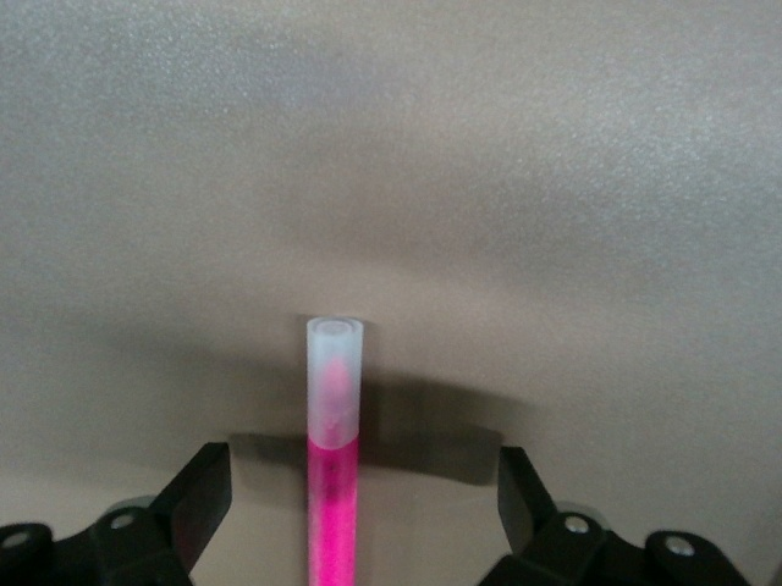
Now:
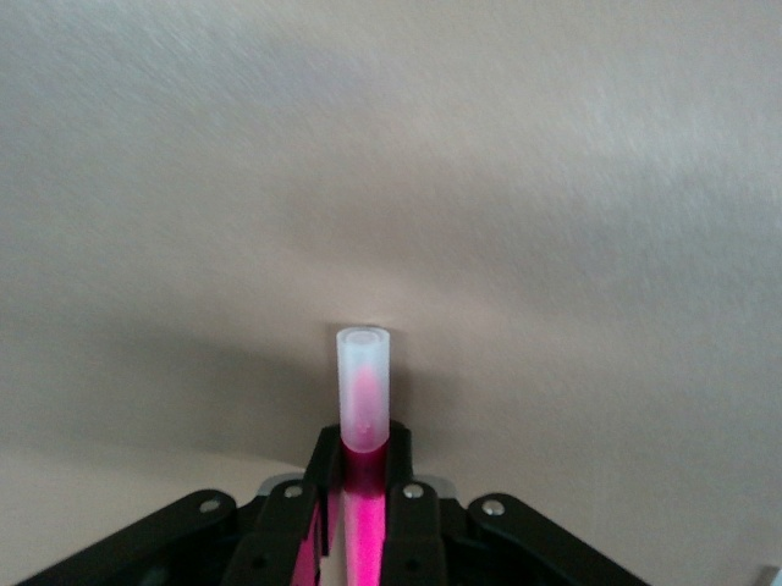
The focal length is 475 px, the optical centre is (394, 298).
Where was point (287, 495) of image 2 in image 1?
on the gripper
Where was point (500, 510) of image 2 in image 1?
on the gripper
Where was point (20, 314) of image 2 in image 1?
out of view
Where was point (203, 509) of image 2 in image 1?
on the gripper
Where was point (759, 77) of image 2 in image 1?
out of view
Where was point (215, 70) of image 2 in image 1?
out of view
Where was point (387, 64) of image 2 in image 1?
out of view
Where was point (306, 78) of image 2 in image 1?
out of view
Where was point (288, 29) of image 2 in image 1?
out of view
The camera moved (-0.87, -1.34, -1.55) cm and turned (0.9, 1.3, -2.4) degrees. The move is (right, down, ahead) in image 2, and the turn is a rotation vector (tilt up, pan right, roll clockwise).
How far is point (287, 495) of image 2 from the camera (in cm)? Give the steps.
Same point in image 1: it moves with the camera, so can't triangulate
Depth ~ 11.7 cm
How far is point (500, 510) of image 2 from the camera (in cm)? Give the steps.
Same point in image 1: it moves with the camera, so can't triangulate
Depth ~ 10.8 cm
